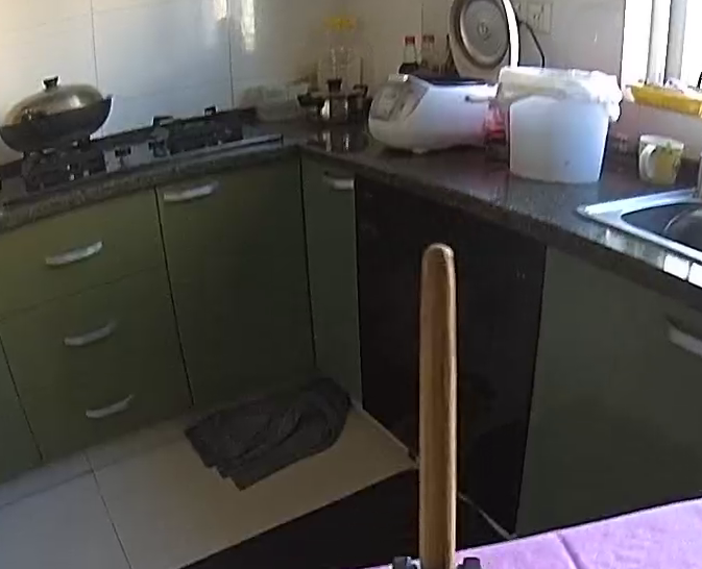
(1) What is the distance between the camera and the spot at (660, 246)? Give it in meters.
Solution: 0.87
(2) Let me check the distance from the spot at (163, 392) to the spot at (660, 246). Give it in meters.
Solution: 1.36
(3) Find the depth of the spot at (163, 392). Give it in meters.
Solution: 1.74
